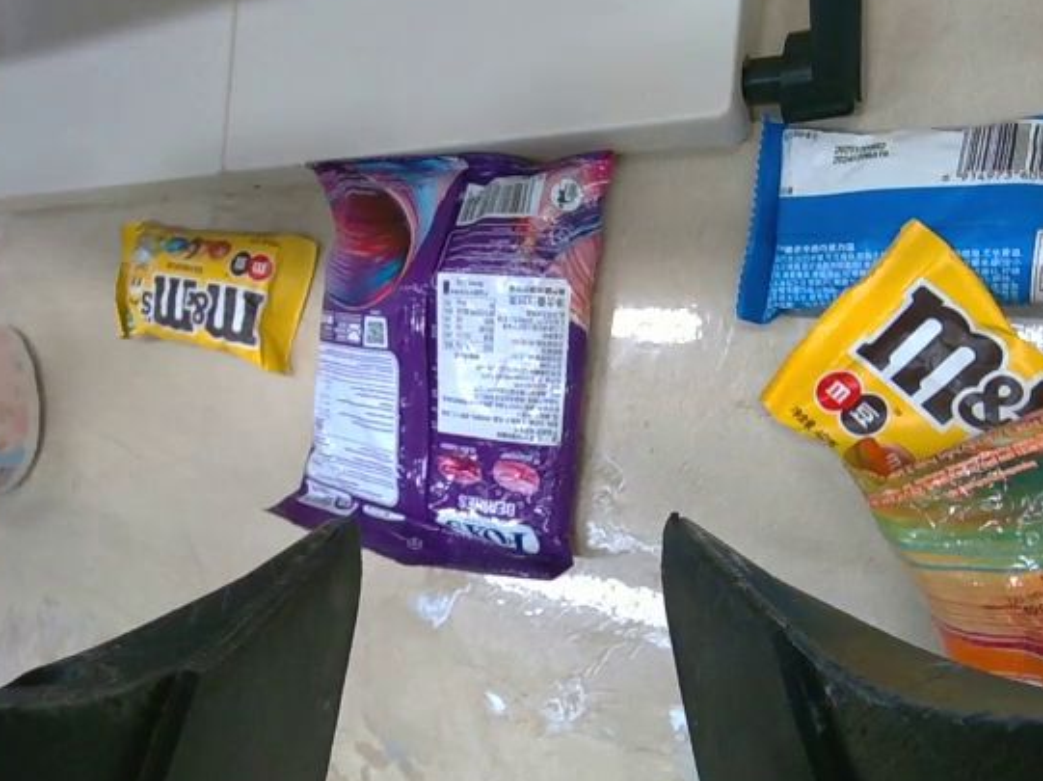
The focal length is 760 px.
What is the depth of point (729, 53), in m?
0.229
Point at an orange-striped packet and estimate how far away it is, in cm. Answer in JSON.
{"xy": [1022, 548], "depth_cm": 17.3}
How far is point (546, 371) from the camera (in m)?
0.269
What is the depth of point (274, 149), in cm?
32.5
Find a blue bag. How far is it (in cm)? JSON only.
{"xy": [941, 201], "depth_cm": 20.5}
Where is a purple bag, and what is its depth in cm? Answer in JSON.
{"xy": [452, 348], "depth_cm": 27.8}
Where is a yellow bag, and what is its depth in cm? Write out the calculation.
Pixel: (214, 292)
Edges: (208, 346), (221, 233)
Apparent size = sqrt((221 - 208)**2 + (346 - 233)**2) = 114 px
Real size ~ 5.4 cm
Depth = focal length * real size / apparent size = 760 * 5.4 / 114 = 36.0 cm
